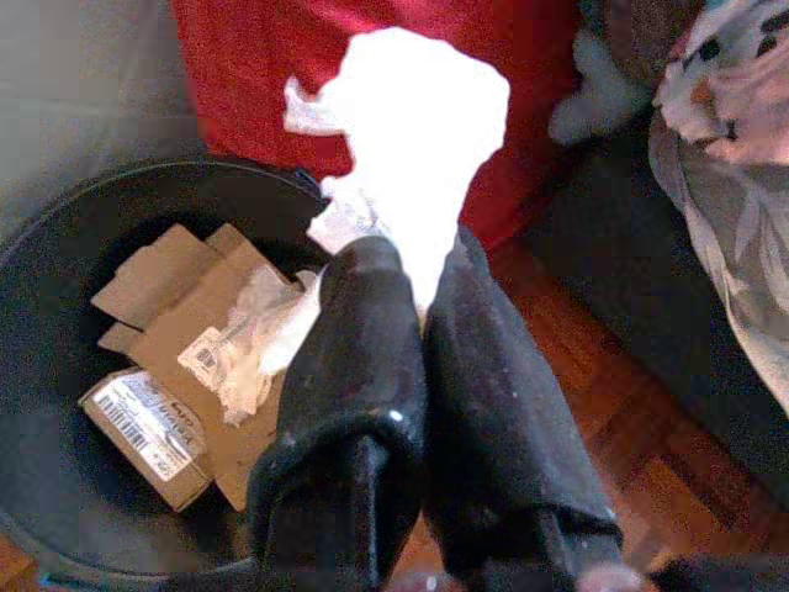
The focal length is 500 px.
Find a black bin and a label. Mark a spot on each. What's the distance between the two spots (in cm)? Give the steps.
Black bin: at (48, 248), depth ≈ 35.4 cm
Label: at (149, 427), depth ≈ 41.0 cm
Offset in the image plane ≈ 15.1 cm
Depth offset = 41.0 - 35.4 = 5.6 cm
Straight-line distance = √(offset in the image plane² + depth offset²) = √(15.1² + 5.6²) = 16.1 cm
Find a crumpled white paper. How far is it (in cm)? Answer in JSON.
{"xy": [414, 137], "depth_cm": 8.7}
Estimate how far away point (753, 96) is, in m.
0.32
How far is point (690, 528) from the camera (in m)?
0.61
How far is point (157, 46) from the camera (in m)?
0.35
